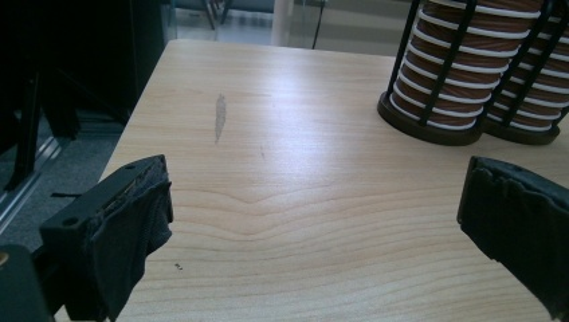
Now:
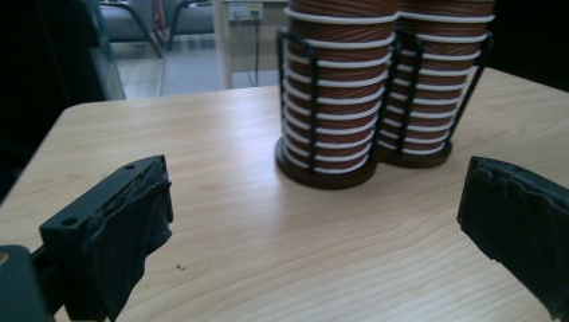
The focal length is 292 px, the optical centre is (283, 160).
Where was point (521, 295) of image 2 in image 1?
out of view
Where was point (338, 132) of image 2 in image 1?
[465, 84]
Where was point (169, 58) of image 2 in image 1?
[221, 30]
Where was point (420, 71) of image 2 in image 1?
[560, 39]
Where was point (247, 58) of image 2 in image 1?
[305, 39]
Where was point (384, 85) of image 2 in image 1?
[520, 46]
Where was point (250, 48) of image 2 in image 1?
[310, 29]
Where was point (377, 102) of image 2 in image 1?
[507, 64]
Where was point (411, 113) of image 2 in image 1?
[533, 84]
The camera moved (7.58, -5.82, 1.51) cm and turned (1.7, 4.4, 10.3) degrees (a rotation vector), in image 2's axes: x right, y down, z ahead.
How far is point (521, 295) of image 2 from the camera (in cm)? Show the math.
Match in image 1: out of view, so can't triangulate
Depth by eye ≈ 18.5 cm
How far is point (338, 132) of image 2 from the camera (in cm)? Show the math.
Match in image 1: (465, 84)
Lens distortion: small
Corrected for the turn = (465, 84) rotated by (-1.7, -4.4, -10.3) degrees = (419, 68)
Disparity in x = 419 - 338 = 81 px
Pixels from centre = 419 - 283 = 136 px
Depth = (focal length × move right - pixels from centre × move ahead) / disparity = (292 × 7.58 - 136 × 1.51) / 81 = (2213.36 - 205.36) / 81 = 2008 / 81 = 24.8 cm
